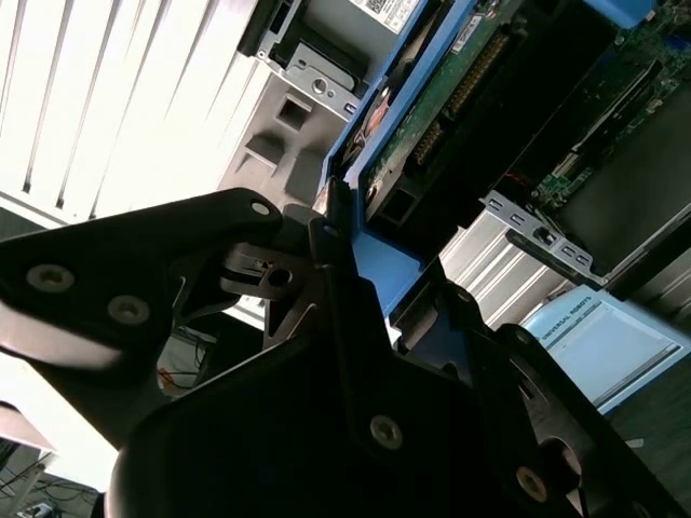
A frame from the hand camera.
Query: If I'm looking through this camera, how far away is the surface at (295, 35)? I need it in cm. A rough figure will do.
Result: Looks like 27 centimeters.
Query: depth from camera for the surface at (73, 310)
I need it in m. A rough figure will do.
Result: 0.07 meters or so.
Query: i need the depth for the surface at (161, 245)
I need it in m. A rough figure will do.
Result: It's about 0.08 meters away.
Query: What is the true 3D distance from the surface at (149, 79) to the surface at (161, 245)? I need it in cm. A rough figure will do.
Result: It comes to 43 centimeters.
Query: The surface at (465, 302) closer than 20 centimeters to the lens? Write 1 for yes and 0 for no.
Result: 1
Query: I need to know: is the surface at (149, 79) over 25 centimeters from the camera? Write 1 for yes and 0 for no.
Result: 1
